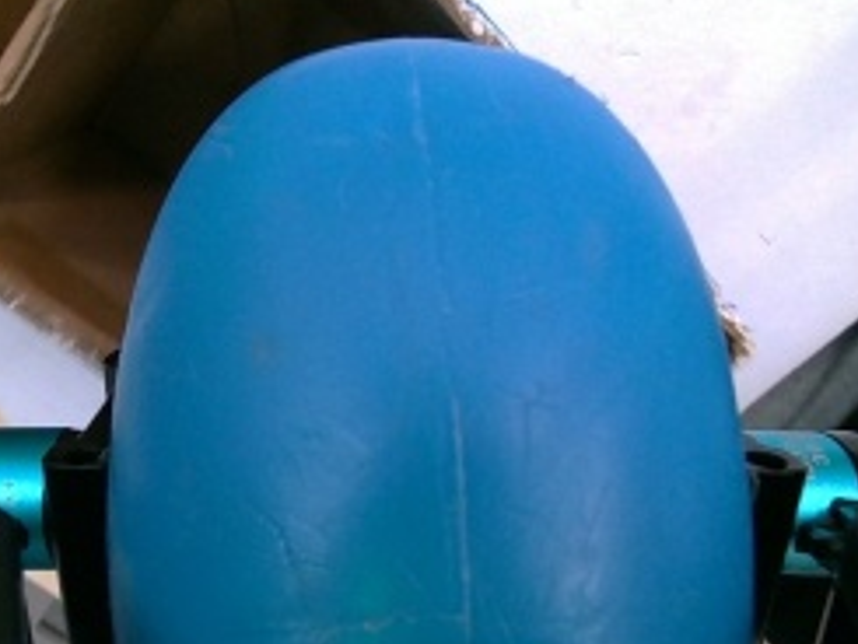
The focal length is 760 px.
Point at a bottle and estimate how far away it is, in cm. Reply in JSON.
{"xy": [429, 411], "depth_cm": 6.6}
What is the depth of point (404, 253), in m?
0.071
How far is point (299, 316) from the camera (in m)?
0.070
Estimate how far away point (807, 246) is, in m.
0.321
